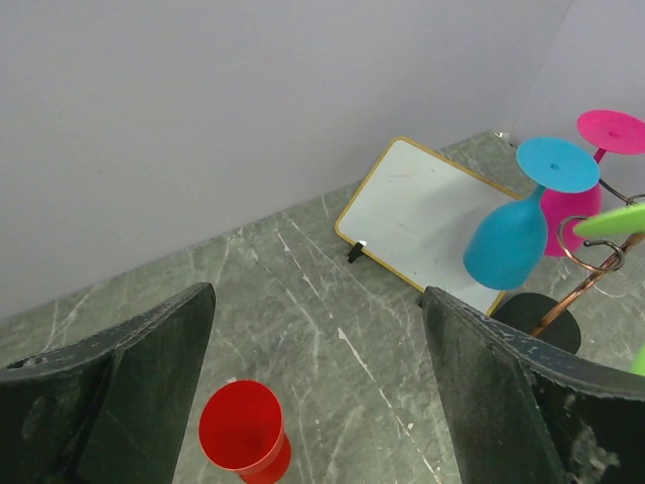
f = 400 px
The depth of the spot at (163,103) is 51.6 cm.
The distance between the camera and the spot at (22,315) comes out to 63.4 cm.
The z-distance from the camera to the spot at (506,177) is 85.7 cm.
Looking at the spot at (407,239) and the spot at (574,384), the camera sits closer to the spot at (574,384).
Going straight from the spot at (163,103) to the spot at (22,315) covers 42.6 cm.
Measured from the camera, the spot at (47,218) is 55.0 cm away.
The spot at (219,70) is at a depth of 52.0 cm.
